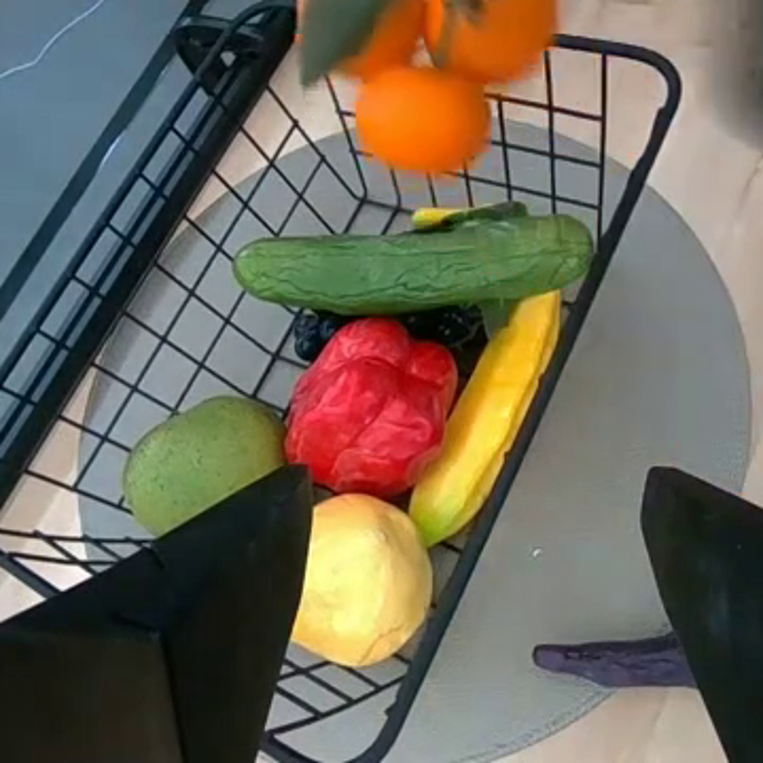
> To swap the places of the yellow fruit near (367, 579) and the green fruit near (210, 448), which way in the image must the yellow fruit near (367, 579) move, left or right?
Left.
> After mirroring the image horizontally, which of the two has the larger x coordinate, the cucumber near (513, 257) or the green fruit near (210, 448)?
The green fruit.
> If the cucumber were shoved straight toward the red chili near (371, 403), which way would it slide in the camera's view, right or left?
Left.
